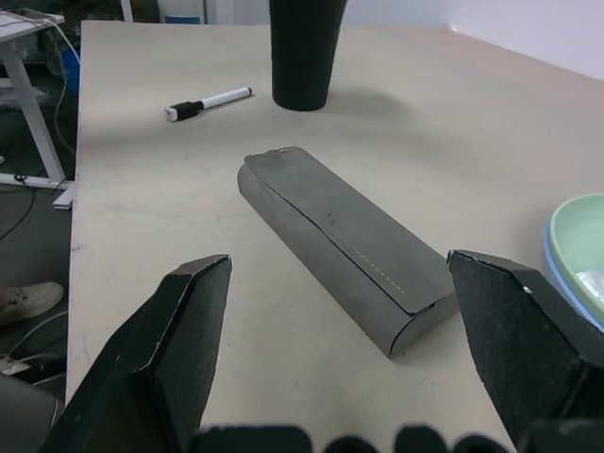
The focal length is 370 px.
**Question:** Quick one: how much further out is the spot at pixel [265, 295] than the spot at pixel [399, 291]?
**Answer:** 2.7 cm

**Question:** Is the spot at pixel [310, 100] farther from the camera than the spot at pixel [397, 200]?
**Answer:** yes

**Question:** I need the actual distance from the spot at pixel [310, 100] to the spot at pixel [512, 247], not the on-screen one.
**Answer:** 25.0 cm

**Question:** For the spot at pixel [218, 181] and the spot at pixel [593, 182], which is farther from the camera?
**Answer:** the spot at pixel [593, 182]

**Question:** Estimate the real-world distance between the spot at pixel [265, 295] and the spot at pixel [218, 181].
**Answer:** 11.7 cm

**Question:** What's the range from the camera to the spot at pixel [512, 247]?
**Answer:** 24.5 cm

